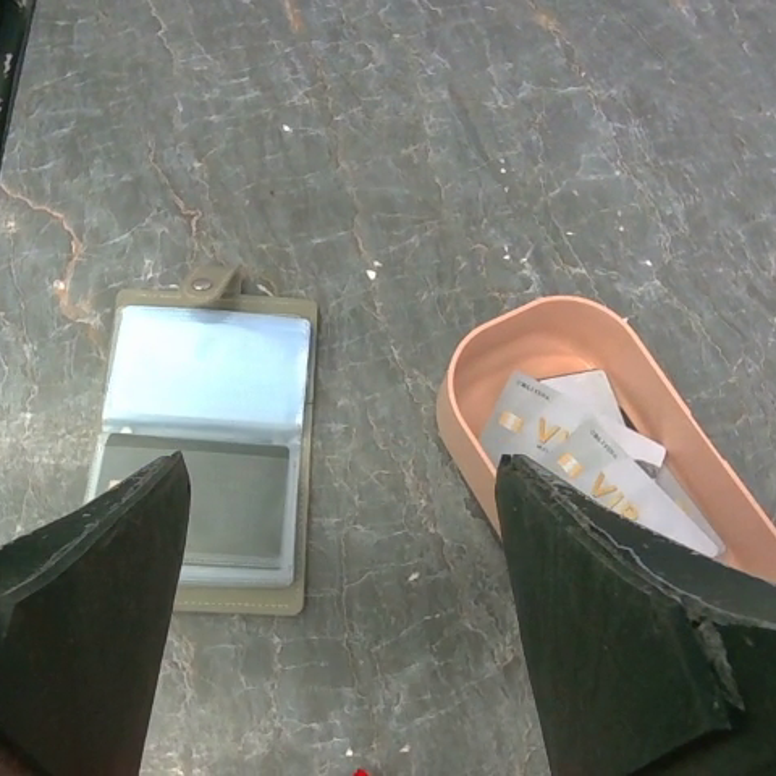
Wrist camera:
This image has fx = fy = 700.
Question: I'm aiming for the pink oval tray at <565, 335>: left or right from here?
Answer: right

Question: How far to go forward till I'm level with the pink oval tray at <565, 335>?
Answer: 0.165m

